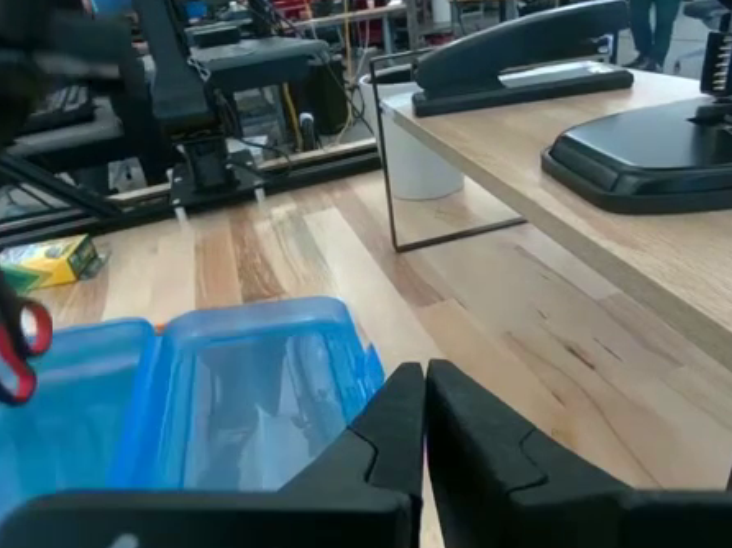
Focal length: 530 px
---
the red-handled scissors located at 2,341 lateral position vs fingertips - 250 mm left
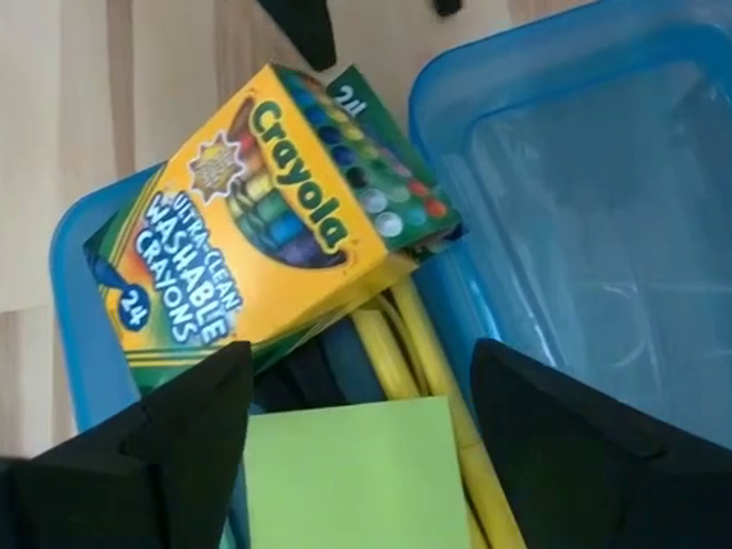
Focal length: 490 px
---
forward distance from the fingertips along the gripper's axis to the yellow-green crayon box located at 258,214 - 50 mm
